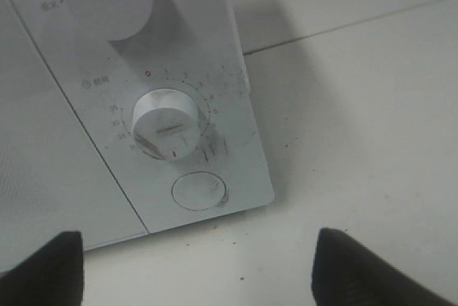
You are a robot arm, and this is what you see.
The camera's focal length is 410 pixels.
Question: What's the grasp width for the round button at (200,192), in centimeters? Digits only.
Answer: 3.5

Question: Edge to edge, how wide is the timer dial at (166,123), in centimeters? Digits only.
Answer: 3.4

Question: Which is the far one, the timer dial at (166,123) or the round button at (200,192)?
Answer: round button

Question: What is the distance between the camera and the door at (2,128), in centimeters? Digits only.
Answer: 22.8

